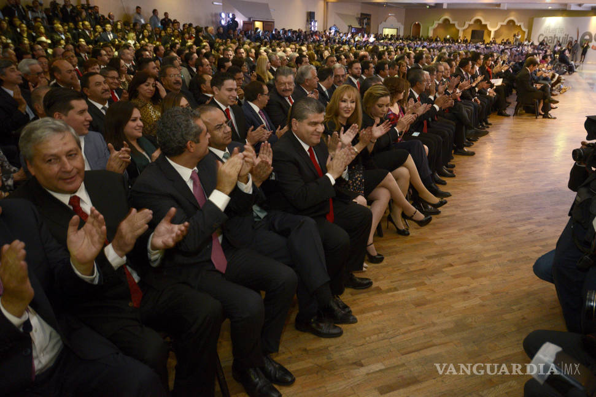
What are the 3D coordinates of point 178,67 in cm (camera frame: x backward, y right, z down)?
(-547, -158, -174)

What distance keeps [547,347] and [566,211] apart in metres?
3.96

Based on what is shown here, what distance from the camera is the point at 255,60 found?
30.1ft

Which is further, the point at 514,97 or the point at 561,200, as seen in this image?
the point at 514,97

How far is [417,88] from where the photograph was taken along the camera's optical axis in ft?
16.6

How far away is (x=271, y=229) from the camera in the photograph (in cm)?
262

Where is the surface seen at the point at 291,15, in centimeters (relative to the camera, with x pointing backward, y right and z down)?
(-2520, -41, -1116)

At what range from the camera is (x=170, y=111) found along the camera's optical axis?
2.10 meters

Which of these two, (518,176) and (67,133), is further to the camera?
(518,176)

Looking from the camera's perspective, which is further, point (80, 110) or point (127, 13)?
point (127, 13)

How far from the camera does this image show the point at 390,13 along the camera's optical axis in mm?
34688

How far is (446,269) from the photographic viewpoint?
321cm

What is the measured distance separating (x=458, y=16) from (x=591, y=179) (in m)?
35.8

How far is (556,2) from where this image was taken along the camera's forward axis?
22250mm

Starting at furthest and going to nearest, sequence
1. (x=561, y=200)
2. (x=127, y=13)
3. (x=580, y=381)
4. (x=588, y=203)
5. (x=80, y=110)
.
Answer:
(x=127, y=13) → (x=561, y=200) → (x=80, y=110) → (x=588, y=203) → (x=580, y=381)

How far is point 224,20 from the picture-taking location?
20641mm

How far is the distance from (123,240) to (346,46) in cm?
1312

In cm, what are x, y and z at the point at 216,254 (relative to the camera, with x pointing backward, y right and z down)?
(-213, -42, 29)

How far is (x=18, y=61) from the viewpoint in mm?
7281

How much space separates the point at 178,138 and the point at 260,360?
117 cm

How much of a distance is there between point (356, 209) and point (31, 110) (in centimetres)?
377

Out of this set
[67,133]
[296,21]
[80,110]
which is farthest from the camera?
[296,21]

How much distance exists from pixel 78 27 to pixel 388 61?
8893 millimetres
